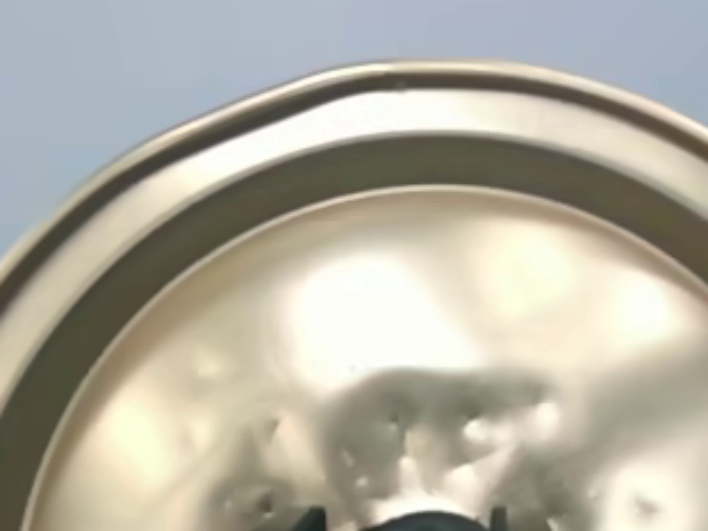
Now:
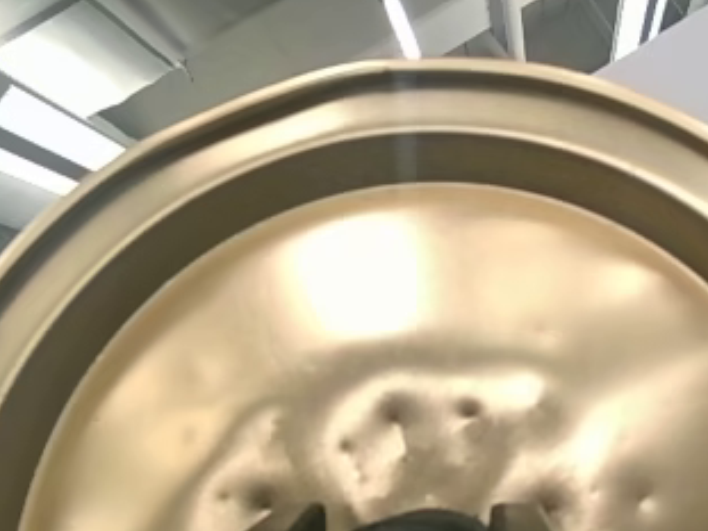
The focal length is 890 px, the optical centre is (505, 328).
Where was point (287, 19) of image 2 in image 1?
out of view
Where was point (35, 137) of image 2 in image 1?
out of view
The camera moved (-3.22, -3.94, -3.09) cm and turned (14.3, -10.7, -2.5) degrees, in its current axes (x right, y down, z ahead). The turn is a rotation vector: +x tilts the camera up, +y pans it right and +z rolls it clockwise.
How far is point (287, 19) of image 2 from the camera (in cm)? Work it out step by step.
Match in image 1: out of view, so can't triangulate
Estimated depth ≈ 255.1 cm
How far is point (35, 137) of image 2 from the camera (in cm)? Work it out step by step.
Match in image 1: out of view, so can't triangulate
Estimated depth ≈ 120.7 cm
